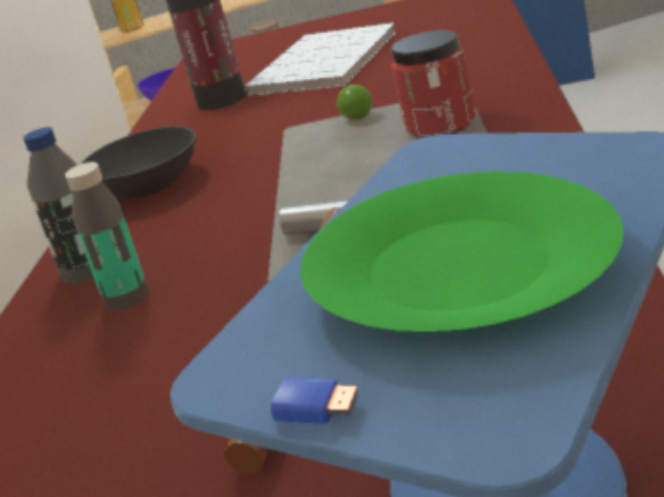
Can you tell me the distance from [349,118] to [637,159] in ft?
1.975

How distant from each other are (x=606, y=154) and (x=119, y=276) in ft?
1.441

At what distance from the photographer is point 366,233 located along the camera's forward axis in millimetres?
480

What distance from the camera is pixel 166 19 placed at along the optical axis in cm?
204.9

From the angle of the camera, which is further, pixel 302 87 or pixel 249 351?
pixel 302 87

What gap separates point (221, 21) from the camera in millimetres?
1230

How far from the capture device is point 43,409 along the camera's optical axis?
2.260ft

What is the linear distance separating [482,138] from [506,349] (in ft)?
0.740

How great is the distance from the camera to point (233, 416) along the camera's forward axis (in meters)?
0.384

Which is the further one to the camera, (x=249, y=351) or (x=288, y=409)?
(x=249, y=351)

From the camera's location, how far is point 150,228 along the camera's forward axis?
0.949 metres

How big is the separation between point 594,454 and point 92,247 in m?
0.442

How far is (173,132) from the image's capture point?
109.2 cm

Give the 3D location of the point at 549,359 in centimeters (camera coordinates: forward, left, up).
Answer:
(37.7, -8.4, -4.3)

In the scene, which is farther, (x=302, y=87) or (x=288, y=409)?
(x=302, y=87)

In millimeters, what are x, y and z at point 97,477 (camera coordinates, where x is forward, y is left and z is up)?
(607, 159, -155)

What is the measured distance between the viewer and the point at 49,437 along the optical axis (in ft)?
2.153
